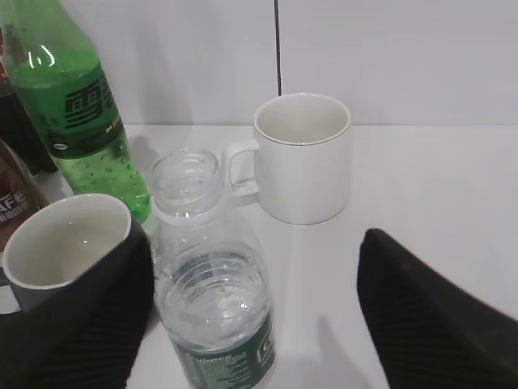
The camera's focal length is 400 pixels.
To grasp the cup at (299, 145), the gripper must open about 10.7 cm.
